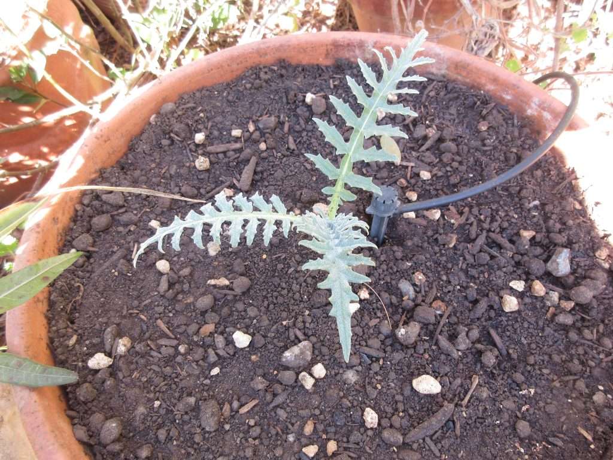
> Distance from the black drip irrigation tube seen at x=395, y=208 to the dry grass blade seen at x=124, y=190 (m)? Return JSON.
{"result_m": 0.165}
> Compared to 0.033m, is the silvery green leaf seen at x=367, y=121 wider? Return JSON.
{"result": true}
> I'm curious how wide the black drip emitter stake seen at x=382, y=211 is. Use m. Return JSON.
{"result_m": 0.017}
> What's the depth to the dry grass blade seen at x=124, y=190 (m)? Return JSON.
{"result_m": 0.374}
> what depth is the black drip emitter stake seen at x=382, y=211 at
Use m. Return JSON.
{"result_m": 0.395}
